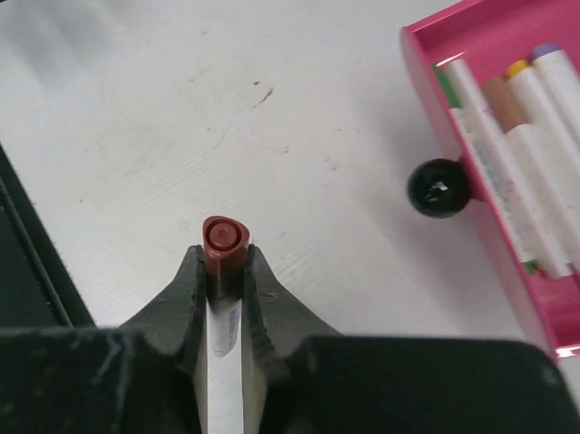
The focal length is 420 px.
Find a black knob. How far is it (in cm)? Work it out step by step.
Pixel: (439, 192)
Endpoints: (425, 163), (451, 215)
Span in the image = √((451 − 425)² + (215 − 163)²) = 58 px
True span ≈ 2.8 cm
Distance from the camera = focal length × true span / span in the image = 420 × 2.8 / 58 = 20.3 cm
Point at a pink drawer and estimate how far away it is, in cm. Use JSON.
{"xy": [572, 9], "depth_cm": 21.3}
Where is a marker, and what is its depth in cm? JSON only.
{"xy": [527, 137], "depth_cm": 20.5}
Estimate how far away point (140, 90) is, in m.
0.397
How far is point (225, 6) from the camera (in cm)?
40.5
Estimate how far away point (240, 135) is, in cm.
36.5
